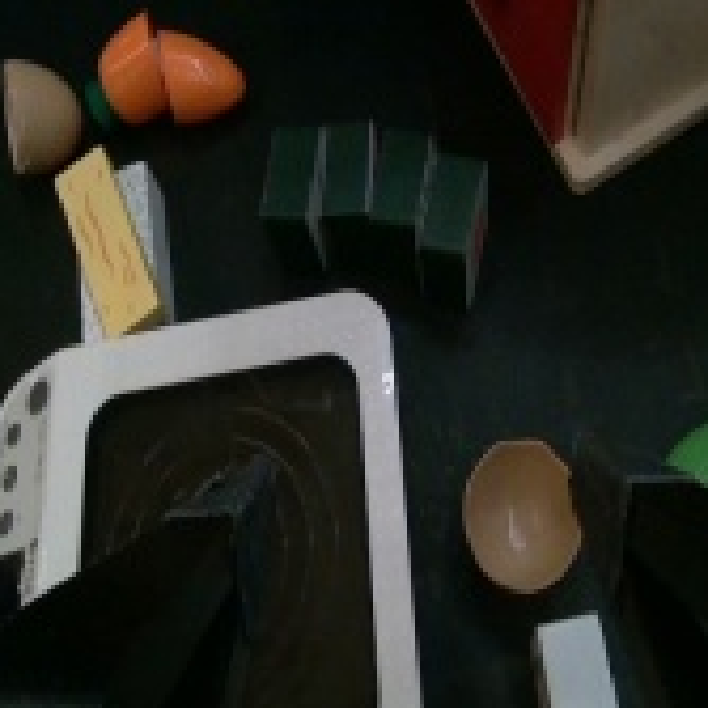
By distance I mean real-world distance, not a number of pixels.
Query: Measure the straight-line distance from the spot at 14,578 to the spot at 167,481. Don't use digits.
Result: three inches
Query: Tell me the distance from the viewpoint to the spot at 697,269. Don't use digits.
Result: eleven inches
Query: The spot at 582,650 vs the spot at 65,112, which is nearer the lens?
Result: the spot at 582,650
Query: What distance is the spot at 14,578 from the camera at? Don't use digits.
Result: eleven inches
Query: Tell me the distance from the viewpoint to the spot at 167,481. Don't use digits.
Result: eleven inches
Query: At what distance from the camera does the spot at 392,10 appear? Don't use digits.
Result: fifteen inches
